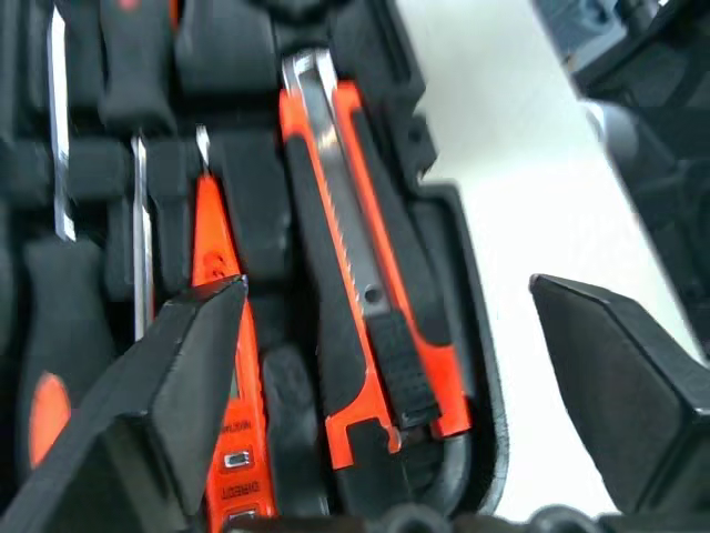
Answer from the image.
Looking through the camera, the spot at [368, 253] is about 0.13 meters away.
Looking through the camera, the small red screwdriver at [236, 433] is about 0.11 meters away.
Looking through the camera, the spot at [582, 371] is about 0.08 meters away.
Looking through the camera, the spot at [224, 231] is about 0.13 meters away.
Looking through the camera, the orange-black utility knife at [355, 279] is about 0.13 meters away.
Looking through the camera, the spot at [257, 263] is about 0.13 meters away.
